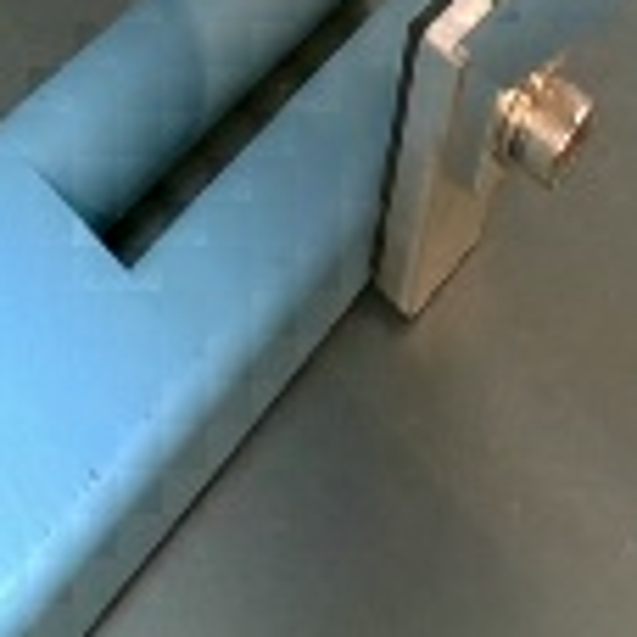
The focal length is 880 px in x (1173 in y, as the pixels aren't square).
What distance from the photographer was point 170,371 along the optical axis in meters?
0.115

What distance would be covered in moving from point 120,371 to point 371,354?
0.133 feet

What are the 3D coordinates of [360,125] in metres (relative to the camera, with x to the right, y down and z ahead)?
(0.006, -0.022, 0.135)

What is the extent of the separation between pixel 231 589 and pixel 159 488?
0.049 feet

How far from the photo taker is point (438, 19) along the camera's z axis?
0.113m

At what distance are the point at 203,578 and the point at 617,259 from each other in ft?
0.253

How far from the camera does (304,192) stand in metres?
0.130

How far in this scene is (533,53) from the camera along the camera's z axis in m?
0.109

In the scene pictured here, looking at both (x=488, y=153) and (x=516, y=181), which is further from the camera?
(x=516, y=181)

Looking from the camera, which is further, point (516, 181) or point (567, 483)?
point (516, 181)

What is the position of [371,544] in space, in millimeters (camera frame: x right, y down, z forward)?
(7, 23, 123)

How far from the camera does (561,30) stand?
0.362 feet

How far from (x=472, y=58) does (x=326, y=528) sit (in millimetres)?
51

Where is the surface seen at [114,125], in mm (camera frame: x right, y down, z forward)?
(-31, -22, 129)

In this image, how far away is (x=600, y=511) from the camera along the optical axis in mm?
127

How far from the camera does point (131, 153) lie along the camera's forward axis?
13.1 cm

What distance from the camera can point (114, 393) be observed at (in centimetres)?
11.3

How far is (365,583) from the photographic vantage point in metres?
0.120

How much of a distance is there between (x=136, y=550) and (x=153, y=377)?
17 millimetres

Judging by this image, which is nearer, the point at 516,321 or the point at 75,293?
the point at 75,293
